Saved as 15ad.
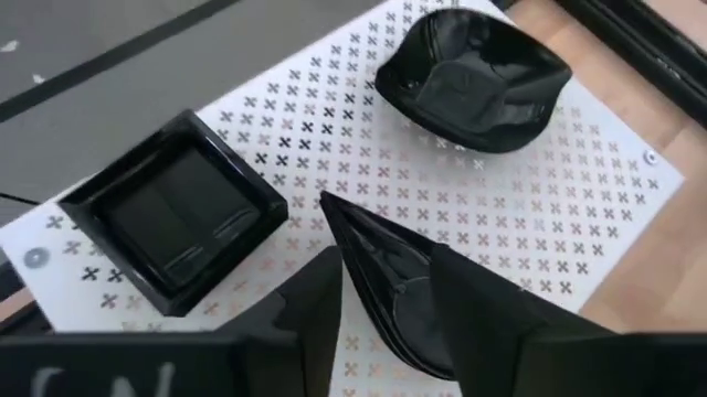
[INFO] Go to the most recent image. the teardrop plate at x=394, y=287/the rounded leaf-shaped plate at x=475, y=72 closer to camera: The teardrop plate
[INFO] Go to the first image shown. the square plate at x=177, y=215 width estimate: 0.06 m
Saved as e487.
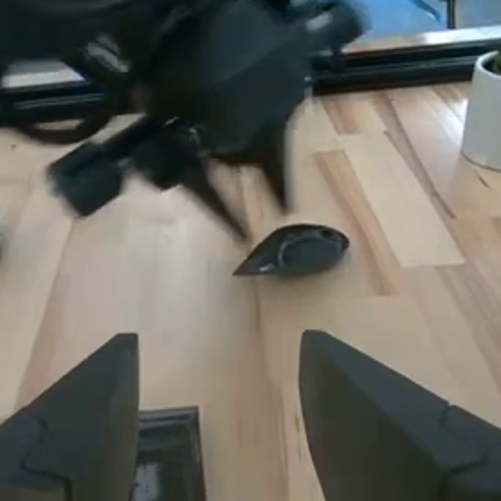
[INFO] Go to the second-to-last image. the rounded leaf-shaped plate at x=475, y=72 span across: 0.09 m
